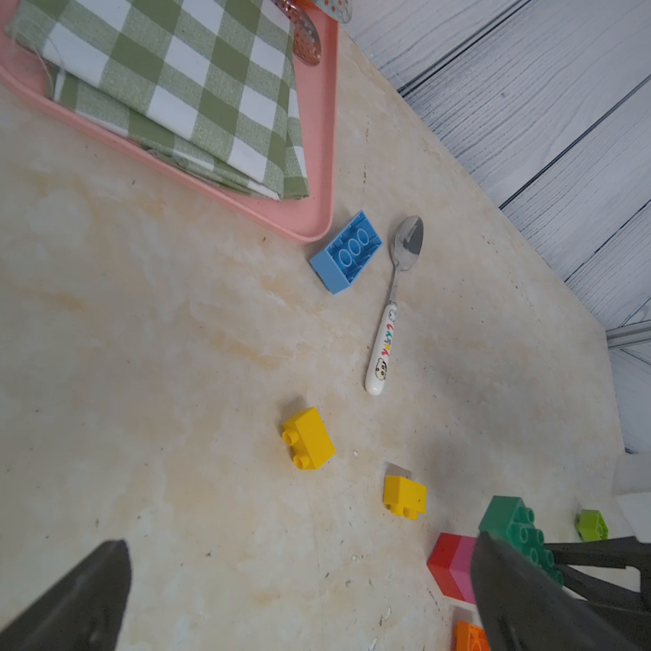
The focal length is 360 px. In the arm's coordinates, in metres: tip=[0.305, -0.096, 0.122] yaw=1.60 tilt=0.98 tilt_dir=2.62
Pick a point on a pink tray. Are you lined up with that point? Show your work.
Pink tray: at (300, 220)
Where the gripper would land if it went straight down: (152, 516)
Error right in the image ≈ 0.087 m
Error up in the image ≈ 0.194 m
Image right, in the arm's axes = (cos(yaw), sin(yaw)) = (cos(1.60), sin(1.60)) = (-0.029, 1.000)
Image up, in the arm's axes = (-sin(yaw), cos(yaw)) = (-1.000, -0.029)
Move = error right × image right + error up × image up = 0.087 × (-0.029, 1.000) + 0.194 × (-1.000, -0.029) = (-0.197, 0.081) m
New position = tip + move = (0.305, -0.096) + (-0.197, 0.081) = (0.108, -0.015) m
Length of the move = √((-0.197)² + 0.081²) = 0.213 m
Lined up (within 0.02 m)? 0.213 ≥ 0.02, so no
